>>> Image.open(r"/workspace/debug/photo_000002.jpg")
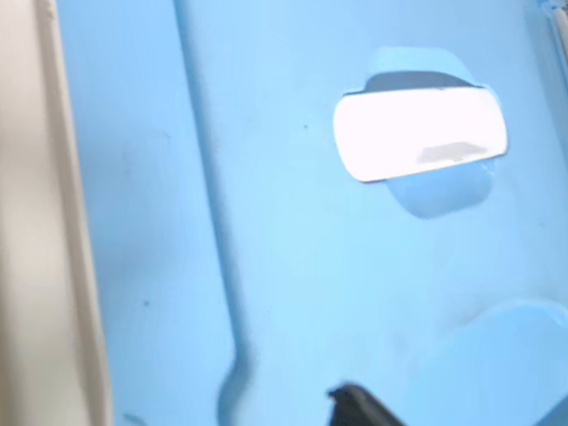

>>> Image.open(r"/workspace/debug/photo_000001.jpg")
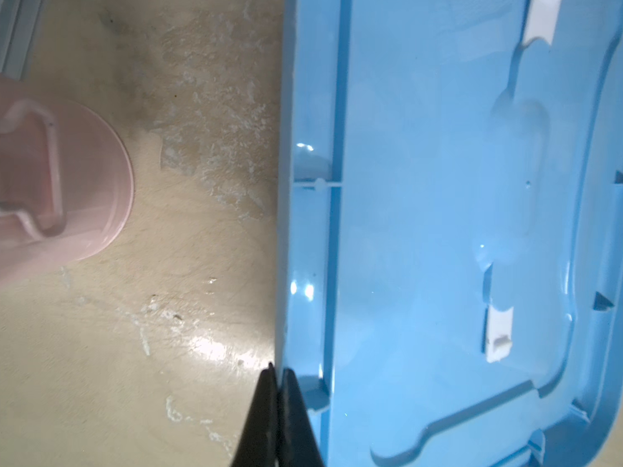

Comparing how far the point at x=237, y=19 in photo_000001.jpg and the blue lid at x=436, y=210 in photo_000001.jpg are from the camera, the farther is the point at x=237, y=19 in photo_000001.jpg.
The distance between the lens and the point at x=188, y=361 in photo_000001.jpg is 0.183 meters.
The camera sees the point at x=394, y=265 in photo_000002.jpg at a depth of 0.194 meters.
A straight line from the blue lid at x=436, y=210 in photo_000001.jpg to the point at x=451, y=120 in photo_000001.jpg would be 0.037 meters long.
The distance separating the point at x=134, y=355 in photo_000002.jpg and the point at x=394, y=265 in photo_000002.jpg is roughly 0.096 meters.
